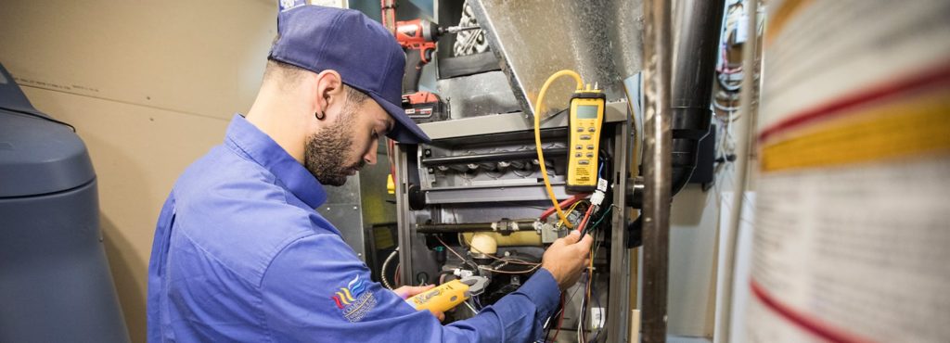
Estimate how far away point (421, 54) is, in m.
1.119
